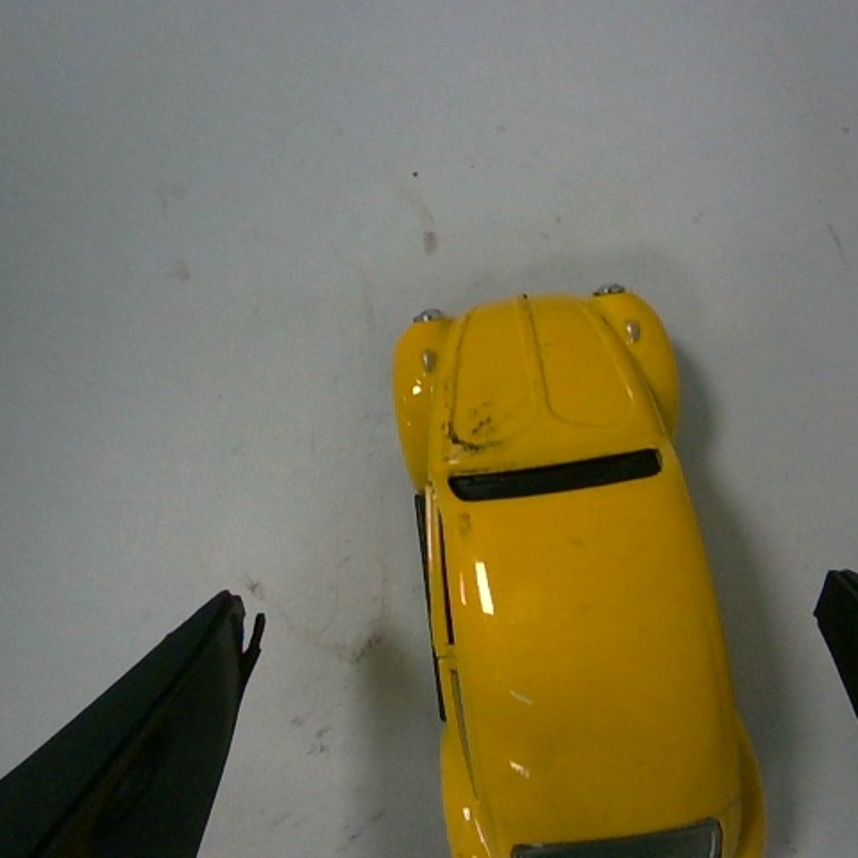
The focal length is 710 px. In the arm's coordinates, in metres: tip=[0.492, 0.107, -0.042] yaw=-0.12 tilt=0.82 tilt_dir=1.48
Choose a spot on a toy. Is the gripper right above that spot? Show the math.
Toy: at (594, 740)
Where the gripper would land: (501, 597)
Offset right in the picture ~ 0.011 m
Offset up in the picture ~ -0.018 m
Picture right, in the arm's axes = (cos(yaw), sin(yaw)) = (cos(-0.12), sin(-0.12)) = (0.993, -0.120)
Picture up, in the arm's axes = (-sin(yaw), cos(yaw)) = (0.120, 0.993)
Move = offset right * picture right + offset up * picture up = 0.011 * (0.993, -0.120) + (-0.018) * (0.120, 0.993) = (0.009, -0.019) m
Goal = tip + move = (0.492, 0.107) + (0.009, -0.019) = (0.501, 0.088) m
Length of the move = sqrt(0.009**2 + (-0.019)**2) = 0.021 m
Lined up (within 0.02 m)? 0.021 >= 0.02, so no
